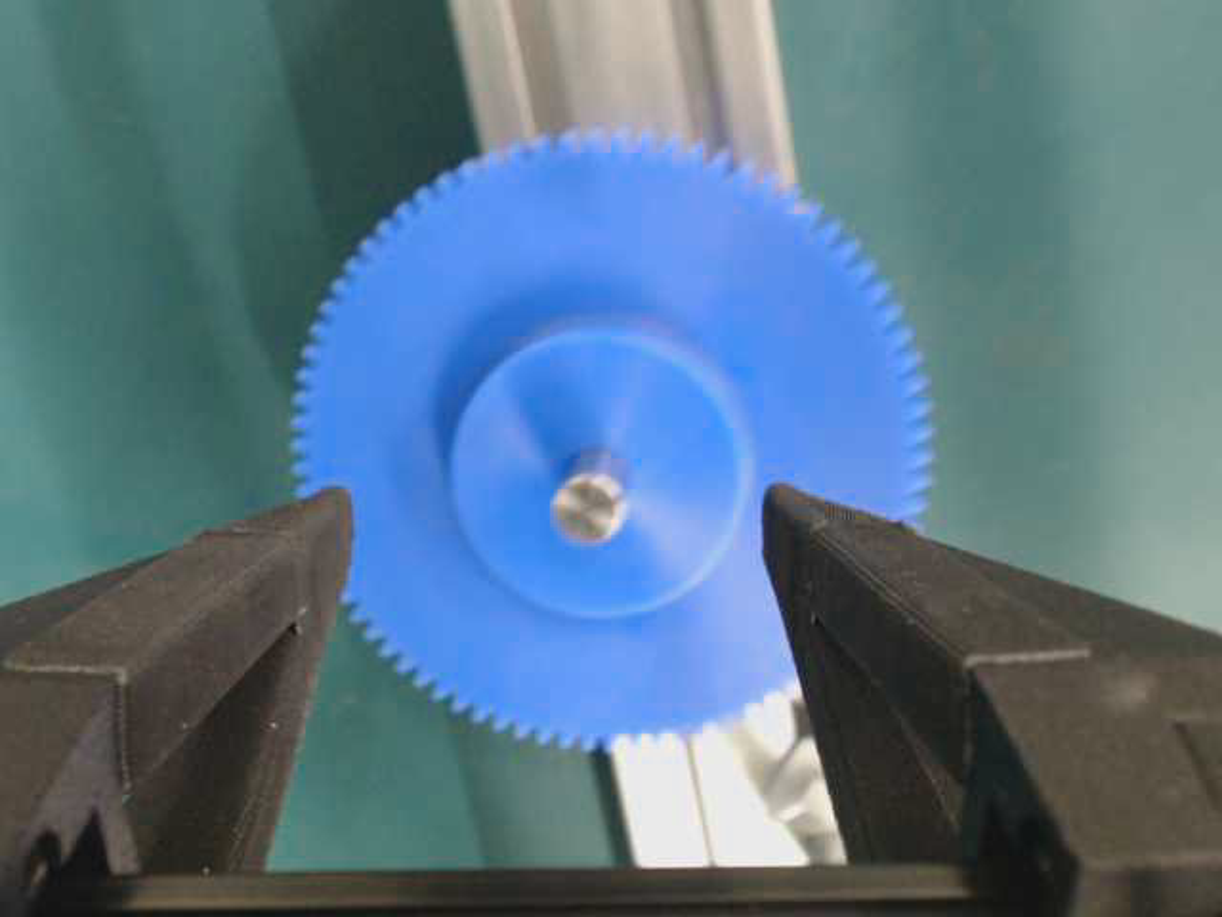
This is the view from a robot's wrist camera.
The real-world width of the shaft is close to 0.013 metres.
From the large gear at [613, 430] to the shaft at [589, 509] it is 0.018 metres.
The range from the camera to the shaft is 0.211 metres.
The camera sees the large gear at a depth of 0.223 metres.
